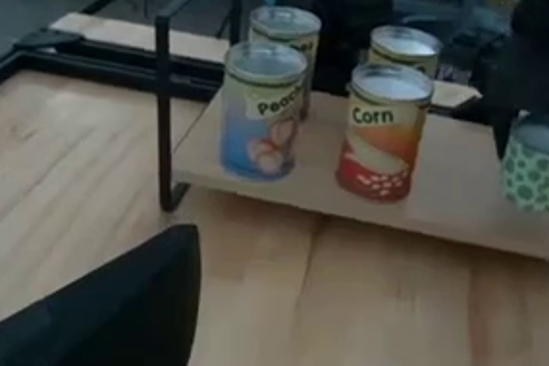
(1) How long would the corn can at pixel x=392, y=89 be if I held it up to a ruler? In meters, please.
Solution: Around 0.11 m.
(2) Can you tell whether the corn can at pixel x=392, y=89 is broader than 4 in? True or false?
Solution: False.
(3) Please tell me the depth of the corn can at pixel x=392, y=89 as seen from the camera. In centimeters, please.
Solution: Around 50 cm.
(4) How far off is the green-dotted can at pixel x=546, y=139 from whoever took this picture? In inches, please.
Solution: Around 19 in.
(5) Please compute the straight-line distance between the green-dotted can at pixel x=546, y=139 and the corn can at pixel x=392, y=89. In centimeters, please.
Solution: Around 13 cm.
